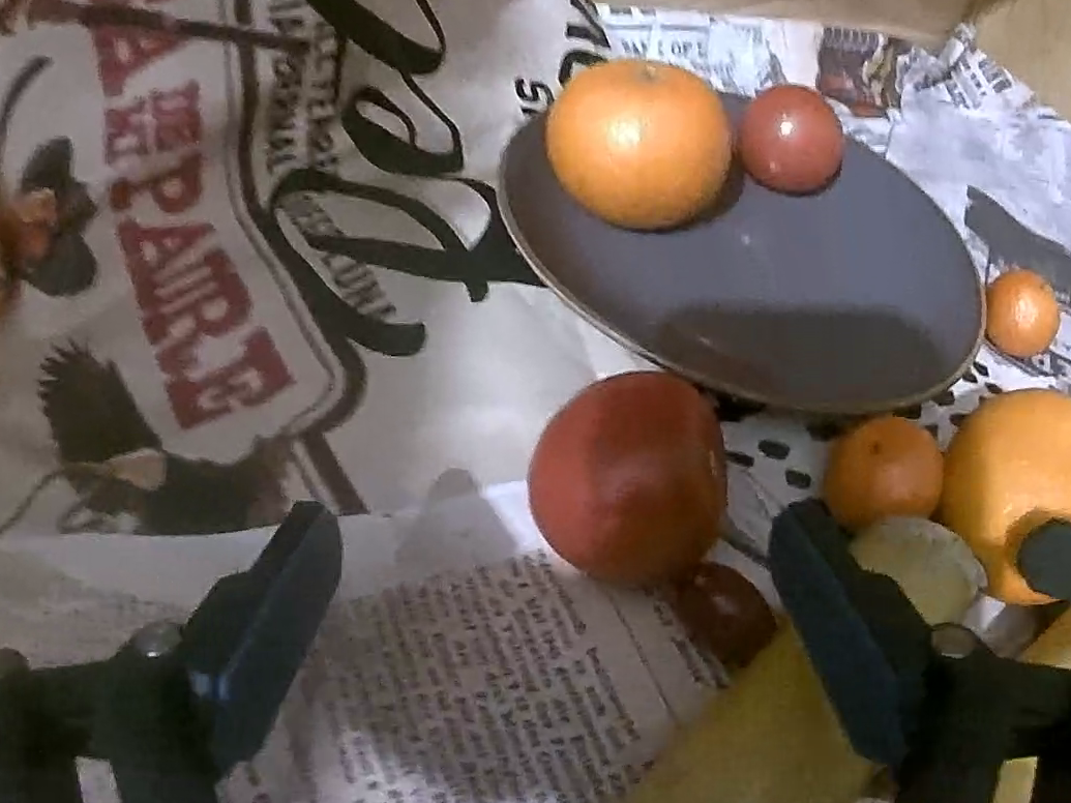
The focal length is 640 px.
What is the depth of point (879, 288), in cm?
22.6
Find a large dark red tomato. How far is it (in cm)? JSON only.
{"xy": [628, 486], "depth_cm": 12.5}
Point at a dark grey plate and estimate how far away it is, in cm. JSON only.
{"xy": [841, 300], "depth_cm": 21.9}
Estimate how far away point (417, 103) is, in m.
0.262
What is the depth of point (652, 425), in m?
0.132
